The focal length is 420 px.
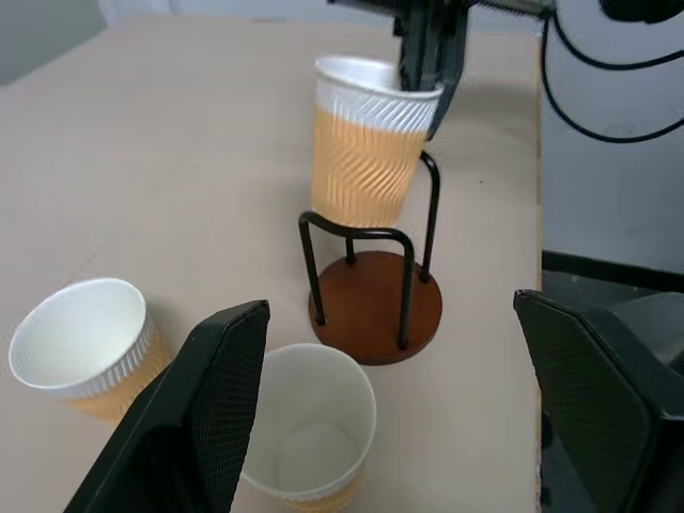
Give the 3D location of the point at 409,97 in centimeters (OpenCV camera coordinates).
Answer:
(3.3, -7.8, 20.3)

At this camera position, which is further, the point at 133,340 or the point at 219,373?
the point at 133,340

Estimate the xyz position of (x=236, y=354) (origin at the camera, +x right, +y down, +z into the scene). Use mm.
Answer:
(-20, 18, 81)

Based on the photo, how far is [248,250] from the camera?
35.9 centimetres

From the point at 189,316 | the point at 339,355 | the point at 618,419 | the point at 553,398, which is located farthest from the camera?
the point at 189,316

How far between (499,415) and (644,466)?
0.23 m

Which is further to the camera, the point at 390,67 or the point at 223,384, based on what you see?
the point at 390,67

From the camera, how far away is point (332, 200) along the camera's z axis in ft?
0.81

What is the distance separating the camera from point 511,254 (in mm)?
347

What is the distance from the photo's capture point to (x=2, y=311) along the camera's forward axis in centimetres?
33.3

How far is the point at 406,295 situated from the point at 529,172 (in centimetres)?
23.0

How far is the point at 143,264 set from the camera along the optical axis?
1.174 ft

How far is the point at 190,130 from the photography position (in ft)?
1.60

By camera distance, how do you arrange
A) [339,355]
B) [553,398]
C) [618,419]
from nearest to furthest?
[618,419] → [553,398] → [339,355]

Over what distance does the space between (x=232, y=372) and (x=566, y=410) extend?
64mm

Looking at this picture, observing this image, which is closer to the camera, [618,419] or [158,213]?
[618,419]

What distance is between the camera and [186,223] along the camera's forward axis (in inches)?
15.18

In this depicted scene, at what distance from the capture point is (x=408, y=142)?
0.723ft

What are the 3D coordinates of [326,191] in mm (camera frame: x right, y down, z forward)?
(-9, -39, 246)

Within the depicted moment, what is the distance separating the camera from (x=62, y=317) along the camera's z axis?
242 millimetres

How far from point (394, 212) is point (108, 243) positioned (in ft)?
0.89

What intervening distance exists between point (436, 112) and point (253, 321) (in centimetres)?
17.7

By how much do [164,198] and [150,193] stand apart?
0.02m
